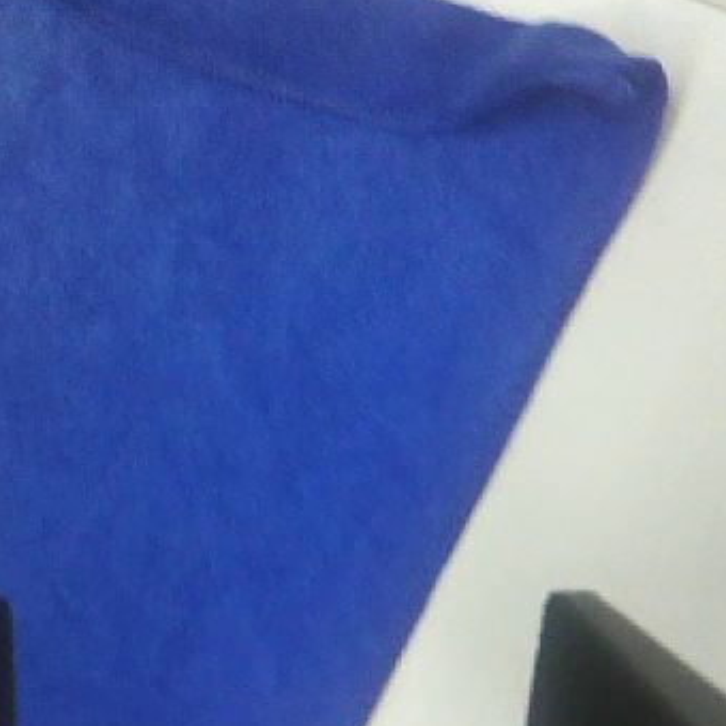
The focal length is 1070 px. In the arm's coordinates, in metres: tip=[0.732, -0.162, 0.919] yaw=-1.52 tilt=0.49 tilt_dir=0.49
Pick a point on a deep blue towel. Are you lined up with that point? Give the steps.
Deep blue towel: at (109, 272)
Spot straight below the gripper: (399, 558)
Offset right in the picture: about -0.087 m
Offset up in the picture: about 0.084 m
Picture right, in the arm's axes = (cos(yaw), sin(yaw)) = (cos(-1.52), sin(-1.52)) = (0.051, -0.999)
Picture up, in the arm's axes = (-sin(yaw), cos(yaw)) = (0.999, 0.051)
Move = offset right * picture right + offset up * picture up = -0.087 * (0.051, -0.999) + 0.084 * (0.999, 0.051) = (0.079, 0.091) m
Target = tip + move = (0.732, -0.162) + (0.079, 0.091) = (0.811, -0.071) m
Length of the move = sqrt(0.079^2 + 0.091^2) = 0.121 m
Lined up (within 0.02 m)? 0.121 >= 0.02, so no
